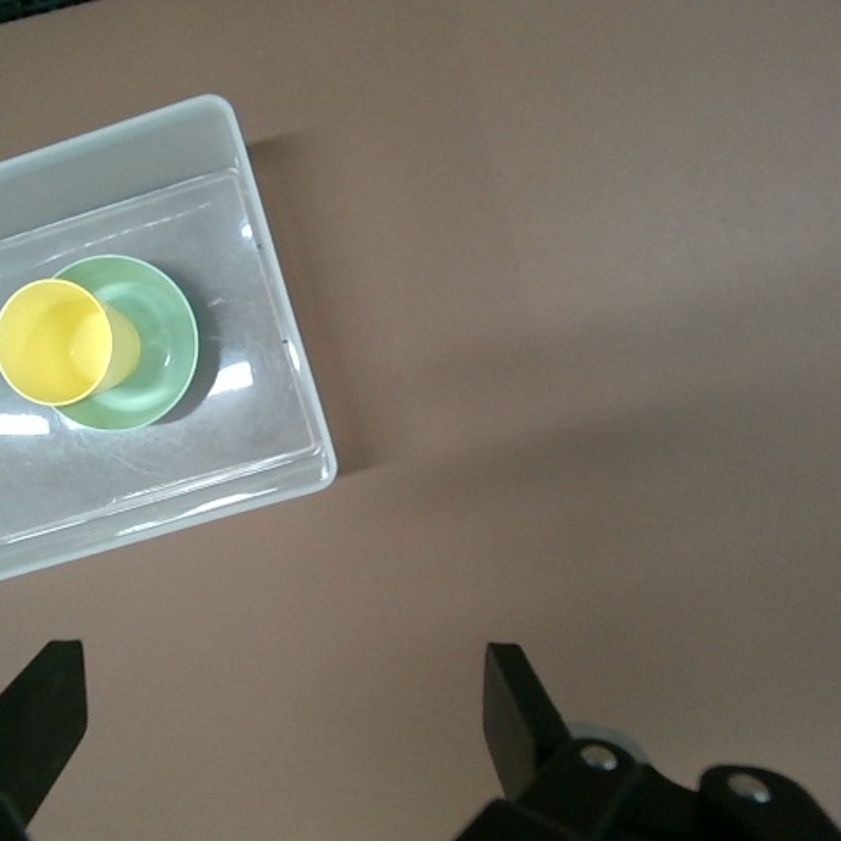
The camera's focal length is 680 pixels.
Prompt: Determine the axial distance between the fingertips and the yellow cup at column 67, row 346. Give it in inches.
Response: Looks like 13.3 inches.

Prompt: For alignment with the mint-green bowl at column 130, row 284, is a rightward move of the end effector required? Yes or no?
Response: no

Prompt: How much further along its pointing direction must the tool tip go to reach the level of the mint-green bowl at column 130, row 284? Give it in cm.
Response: Looks like 34.9 centimeters.

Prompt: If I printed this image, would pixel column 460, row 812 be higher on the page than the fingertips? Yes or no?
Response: No.

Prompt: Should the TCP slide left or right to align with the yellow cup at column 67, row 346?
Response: That's left.

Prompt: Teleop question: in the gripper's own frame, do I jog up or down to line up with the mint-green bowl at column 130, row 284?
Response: You'd move up.

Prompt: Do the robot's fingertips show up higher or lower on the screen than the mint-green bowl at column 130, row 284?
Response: In the shot, the robot's fingertips appear lower than the mint-green bowl at column 130, row 284.

